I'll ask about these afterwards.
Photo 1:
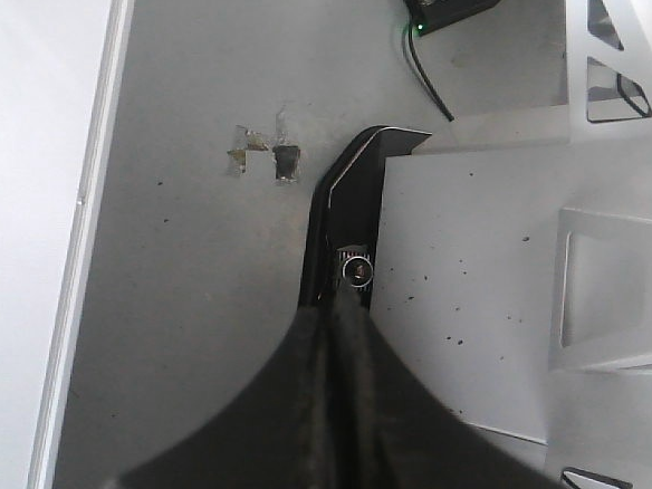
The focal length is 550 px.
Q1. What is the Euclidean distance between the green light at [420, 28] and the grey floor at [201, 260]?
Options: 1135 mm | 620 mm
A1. 620 mm

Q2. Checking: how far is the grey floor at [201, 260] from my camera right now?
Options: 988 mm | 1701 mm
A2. 988 mm

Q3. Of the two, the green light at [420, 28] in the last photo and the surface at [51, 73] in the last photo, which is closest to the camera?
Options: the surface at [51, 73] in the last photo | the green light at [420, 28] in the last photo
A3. the surface at [51, 73] in the last photo

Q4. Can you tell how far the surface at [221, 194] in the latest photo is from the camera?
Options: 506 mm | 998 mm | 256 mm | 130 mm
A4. 998 mm

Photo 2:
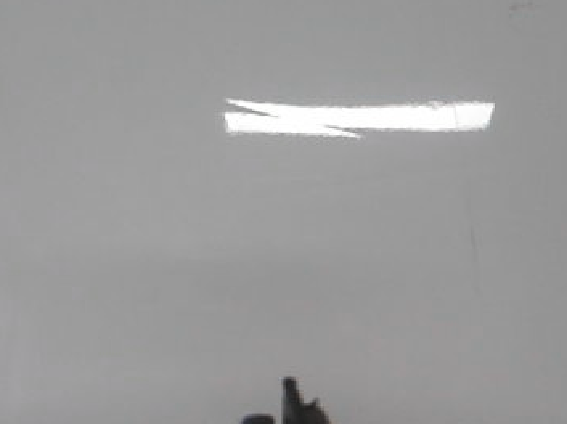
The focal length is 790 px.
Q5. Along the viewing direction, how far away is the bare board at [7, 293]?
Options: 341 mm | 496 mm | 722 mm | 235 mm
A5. 341 mm

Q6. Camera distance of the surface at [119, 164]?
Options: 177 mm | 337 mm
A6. 337 mm

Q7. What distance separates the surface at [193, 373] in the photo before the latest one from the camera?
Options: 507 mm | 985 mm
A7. 985 mm

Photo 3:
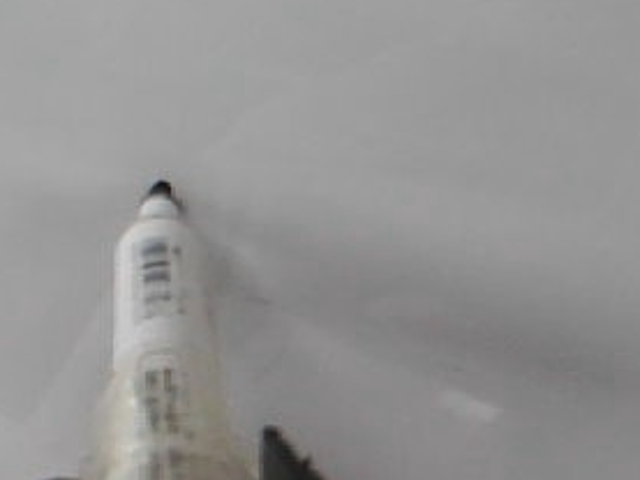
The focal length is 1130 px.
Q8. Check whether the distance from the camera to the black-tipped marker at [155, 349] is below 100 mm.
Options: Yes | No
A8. No

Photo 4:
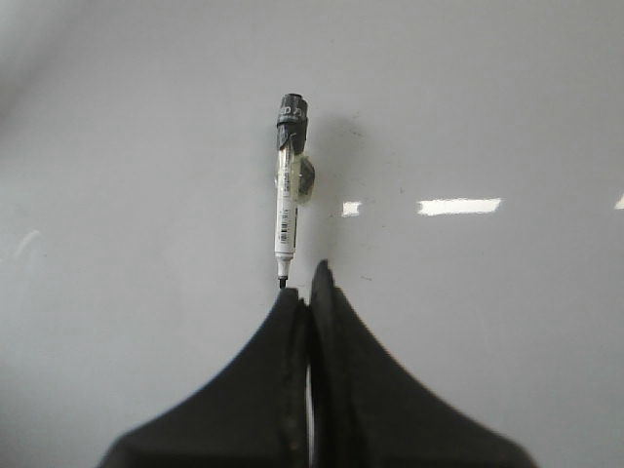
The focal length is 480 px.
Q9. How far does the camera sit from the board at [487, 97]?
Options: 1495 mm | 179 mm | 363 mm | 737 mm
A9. 363 mm

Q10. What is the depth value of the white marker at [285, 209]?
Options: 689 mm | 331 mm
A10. 331 mm

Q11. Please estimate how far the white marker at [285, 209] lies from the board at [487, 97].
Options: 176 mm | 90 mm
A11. 176 mm

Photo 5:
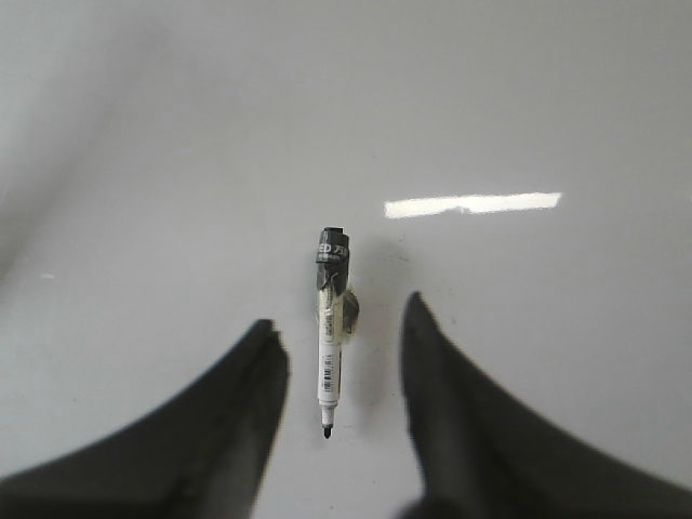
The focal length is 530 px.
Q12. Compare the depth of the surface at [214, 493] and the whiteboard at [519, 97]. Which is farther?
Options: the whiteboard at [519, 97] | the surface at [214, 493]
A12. the whiteboard at [519, 97]

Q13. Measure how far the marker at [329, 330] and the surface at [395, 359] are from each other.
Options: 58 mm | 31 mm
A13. 58 mm

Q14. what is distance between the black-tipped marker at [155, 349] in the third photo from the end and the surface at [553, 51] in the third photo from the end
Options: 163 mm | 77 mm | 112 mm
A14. 77 mm

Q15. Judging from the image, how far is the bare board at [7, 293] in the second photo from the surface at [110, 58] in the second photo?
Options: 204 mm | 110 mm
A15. 110 mm

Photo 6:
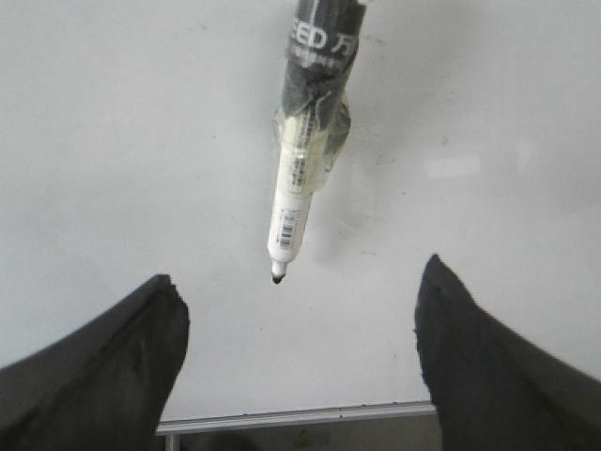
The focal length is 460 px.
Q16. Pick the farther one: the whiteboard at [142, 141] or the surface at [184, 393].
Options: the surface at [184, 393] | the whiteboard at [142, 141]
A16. the surface at [184, 393]

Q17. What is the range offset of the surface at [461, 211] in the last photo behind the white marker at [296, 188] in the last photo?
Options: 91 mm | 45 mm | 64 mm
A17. 45 mm

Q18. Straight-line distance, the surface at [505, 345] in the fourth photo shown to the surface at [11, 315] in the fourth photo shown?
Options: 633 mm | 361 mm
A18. 361 mm

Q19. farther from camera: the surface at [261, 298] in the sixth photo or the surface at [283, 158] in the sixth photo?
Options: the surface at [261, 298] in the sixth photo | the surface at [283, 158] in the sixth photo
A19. the surface at [261, 298] in the sixth photo

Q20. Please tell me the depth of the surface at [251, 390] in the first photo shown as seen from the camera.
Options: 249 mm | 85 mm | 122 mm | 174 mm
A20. 85 mm

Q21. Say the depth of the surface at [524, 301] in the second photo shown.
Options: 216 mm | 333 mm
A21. 333 mm

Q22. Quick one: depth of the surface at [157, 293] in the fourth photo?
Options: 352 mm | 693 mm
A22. 352 mm

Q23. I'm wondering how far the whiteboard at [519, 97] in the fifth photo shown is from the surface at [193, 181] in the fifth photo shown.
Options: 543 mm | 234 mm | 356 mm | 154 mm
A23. 234 mm

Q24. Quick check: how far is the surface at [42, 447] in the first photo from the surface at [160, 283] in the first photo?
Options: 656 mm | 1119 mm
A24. 656 mm

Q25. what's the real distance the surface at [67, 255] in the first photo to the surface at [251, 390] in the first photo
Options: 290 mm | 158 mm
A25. 290 mm

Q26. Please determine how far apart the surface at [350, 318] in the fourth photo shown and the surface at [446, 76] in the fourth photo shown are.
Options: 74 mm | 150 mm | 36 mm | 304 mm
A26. 304 mm

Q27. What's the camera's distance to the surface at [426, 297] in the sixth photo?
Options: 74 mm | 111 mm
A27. 111 mm

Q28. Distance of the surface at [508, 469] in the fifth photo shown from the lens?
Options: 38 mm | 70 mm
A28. 70 mm

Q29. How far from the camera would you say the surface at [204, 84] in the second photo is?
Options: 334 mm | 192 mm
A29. 334 mm

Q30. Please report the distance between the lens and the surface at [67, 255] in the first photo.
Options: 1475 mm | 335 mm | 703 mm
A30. 335 mm

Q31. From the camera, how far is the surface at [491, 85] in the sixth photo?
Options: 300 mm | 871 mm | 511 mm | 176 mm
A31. 176 mm

